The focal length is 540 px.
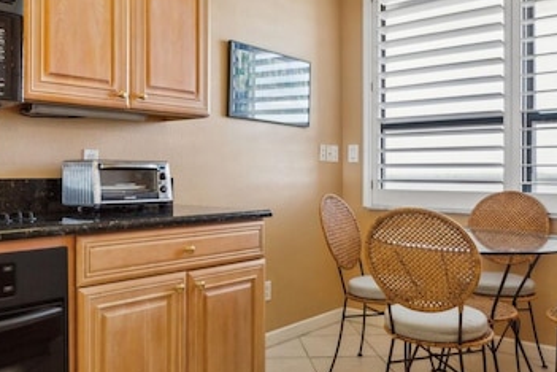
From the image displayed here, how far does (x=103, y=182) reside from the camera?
2.16 meters

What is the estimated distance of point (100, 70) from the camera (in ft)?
6.84

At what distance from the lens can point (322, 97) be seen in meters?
3.89

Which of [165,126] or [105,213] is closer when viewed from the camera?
[105,213]

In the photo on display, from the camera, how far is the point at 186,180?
9.35ft

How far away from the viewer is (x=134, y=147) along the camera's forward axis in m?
2.59

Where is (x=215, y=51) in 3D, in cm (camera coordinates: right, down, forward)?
(-36, -75, 299)

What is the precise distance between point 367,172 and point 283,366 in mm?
1569

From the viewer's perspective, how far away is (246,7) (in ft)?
10.5

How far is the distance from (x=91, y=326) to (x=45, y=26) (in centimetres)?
109

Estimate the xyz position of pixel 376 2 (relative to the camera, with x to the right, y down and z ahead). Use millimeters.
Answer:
(687, -1303, 3898)

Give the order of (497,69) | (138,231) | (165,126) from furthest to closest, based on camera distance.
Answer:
(497,69)
(165,126)
(138,231)

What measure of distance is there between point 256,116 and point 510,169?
5.16ft

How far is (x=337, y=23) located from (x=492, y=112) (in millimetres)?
1295

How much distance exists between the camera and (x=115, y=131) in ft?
8.24

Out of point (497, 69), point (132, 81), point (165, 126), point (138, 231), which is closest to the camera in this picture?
point (138, 231)

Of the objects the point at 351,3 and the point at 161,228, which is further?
the point at 351,3

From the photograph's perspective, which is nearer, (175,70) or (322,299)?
(175,70)

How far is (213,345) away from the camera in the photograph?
214cm

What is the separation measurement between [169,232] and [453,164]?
7.40 ft

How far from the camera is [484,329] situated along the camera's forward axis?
2.20 m

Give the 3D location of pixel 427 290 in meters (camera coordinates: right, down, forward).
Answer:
(0.57, 0.40, 2.13)

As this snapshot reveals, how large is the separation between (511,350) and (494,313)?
1.08 meters
